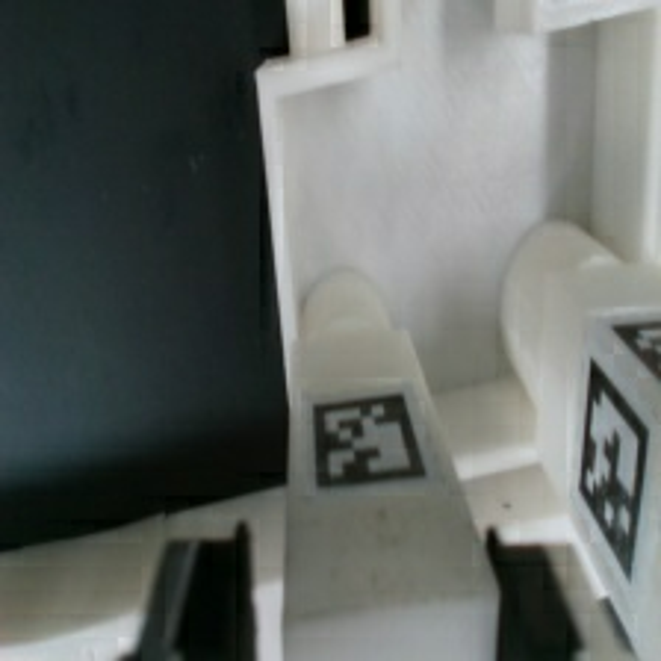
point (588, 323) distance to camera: 11 cm
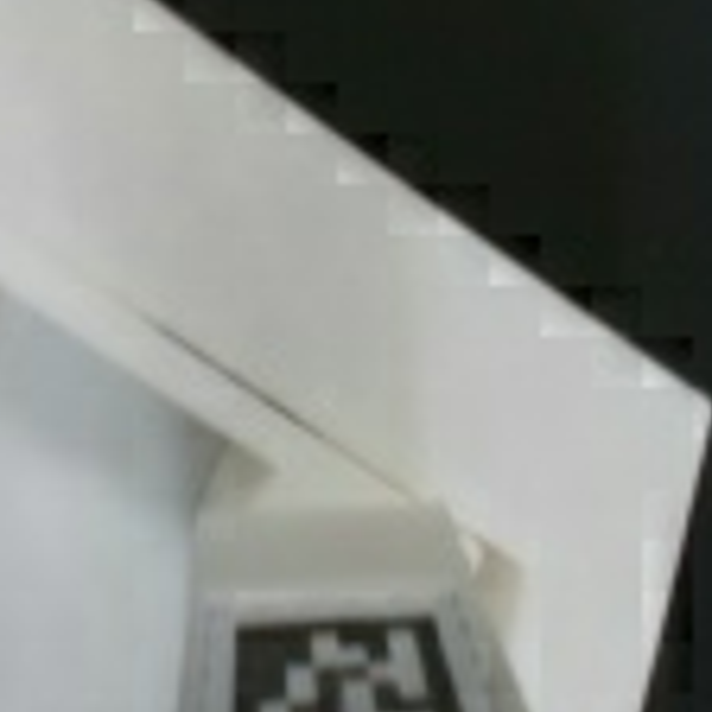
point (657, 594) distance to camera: 14 cm
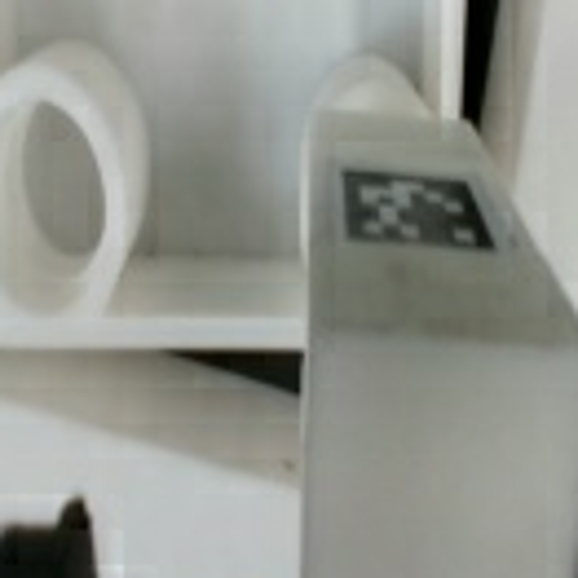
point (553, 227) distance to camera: 15 cm
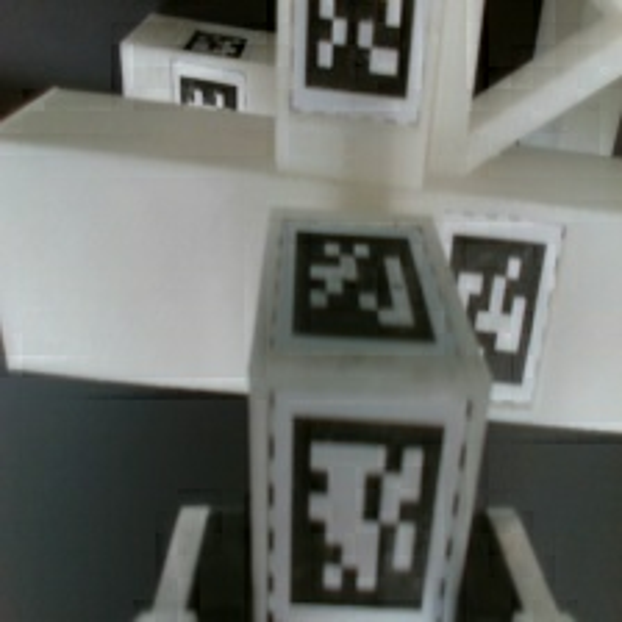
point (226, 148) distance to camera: 10 cm
